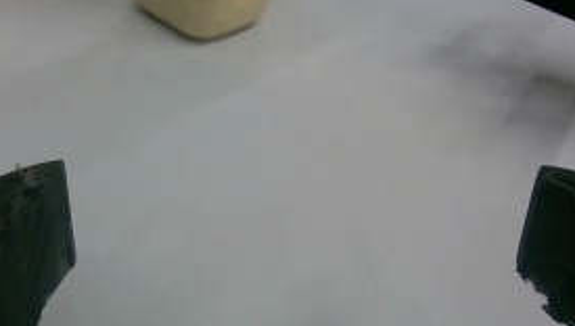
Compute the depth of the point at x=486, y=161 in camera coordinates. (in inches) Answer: 11.6
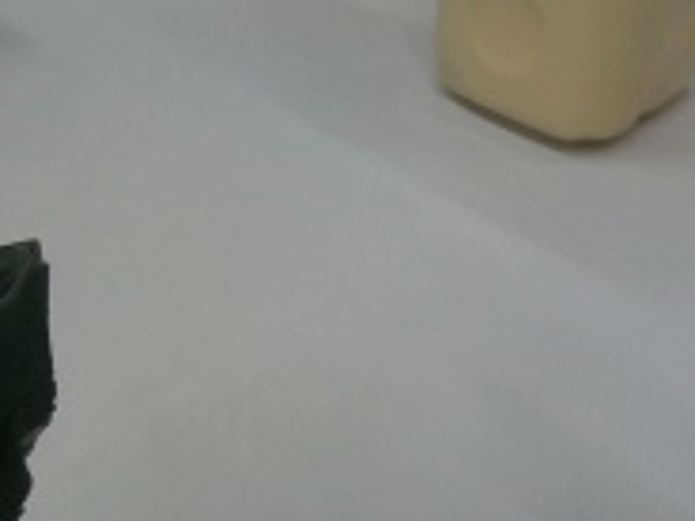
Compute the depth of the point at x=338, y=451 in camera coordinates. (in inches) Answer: 8.1
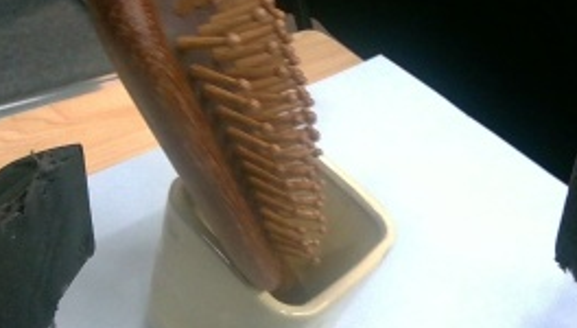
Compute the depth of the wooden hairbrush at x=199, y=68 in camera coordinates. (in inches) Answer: 4.1
